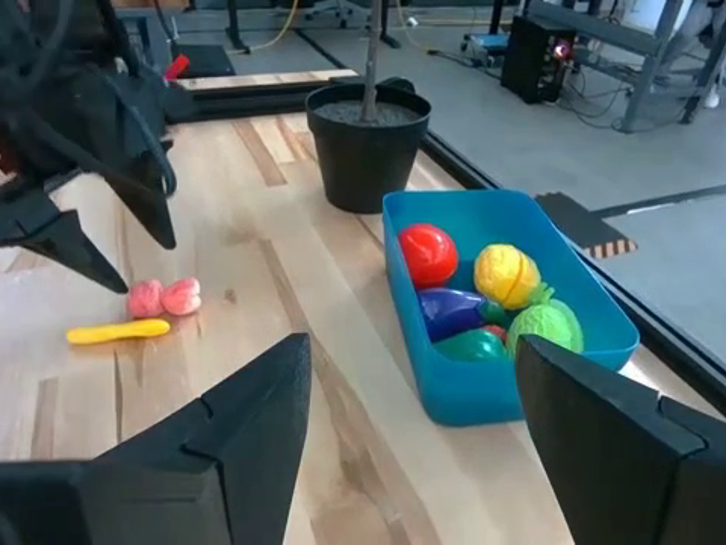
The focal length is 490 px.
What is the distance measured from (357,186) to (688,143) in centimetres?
313.8

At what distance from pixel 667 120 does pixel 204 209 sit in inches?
138.48

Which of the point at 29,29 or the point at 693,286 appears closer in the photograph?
the point at 29,29

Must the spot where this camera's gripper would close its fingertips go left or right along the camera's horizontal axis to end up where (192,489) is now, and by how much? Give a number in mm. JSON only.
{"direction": "left", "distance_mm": 32}

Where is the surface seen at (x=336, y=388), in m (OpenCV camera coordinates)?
(-0.017, 0.075, 0.321)

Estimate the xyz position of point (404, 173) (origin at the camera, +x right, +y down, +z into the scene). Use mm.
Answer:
(40, -95, 470)

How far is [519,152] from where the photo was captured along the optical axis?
2643 mm

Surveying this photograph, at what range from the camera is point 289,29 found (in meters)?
4.22

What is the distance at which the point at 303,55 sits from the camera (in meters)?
3.68

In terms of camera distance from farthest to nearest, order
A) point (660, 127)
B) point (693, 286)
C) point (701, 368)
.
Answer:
point (660, 127) → point (693, 286) → point (701, 368)

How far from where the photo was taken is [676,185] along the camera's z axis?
2.39 metres

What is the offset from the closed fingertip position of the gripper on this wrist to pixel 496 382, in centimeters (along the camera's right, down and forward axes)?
(6.0, 4.3, 16.2)

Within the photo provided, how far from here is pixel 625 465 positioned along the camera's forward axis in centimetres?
6.9

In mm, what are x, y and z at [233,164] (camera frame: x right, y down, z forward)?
(-146, -122, 561)

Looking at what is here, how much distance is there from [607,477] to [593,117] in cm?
350.6

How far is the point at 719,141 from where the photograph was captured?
2.87 m

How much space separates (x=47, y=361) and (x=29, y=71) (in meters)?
0.18

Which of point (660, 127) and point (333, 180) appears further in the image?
point (660, 127)

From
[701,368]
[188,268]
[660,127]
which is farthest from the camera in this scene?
[660,127]

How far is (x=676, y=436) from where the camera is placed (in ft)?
0.20

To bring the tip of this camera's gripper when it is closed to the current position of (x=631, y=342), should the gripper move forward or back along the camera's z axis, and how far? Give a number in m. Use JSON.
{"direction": "forward", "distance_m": 0.165}

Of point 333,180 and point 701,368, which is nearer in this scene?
point 701,368

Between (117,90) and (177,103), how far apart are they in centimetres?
9.6

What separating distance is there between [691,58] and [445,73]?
165.2 cm

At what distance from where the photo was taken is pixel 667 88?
9.824 ft

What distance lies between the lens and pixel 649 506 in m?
0.06

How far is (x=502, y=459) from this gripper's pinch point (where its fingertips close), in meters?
0.21
